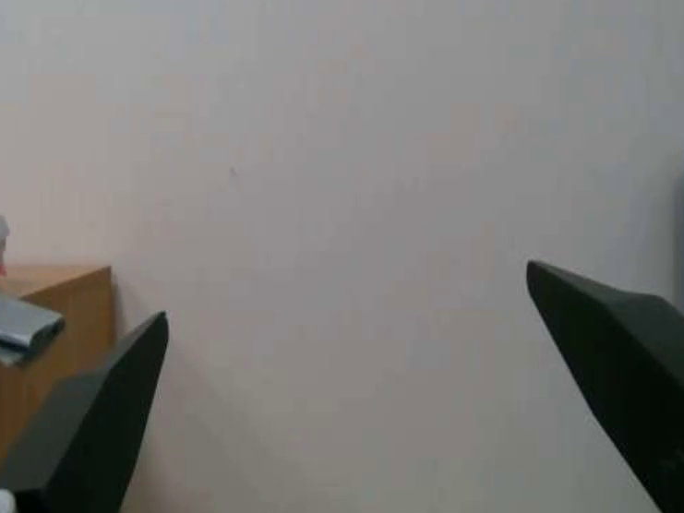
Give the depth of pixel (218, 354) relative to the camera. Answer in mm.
About 650 millimeters
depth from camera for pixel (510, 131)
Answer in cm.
About 65.1 centimeters
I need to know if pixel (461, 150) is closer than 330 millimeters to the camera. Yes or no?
No
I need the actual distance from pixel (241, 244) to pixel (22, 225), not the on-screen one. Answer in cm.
About 31.7 centimeters
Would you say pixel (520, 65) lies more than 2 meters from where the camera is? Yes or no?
No
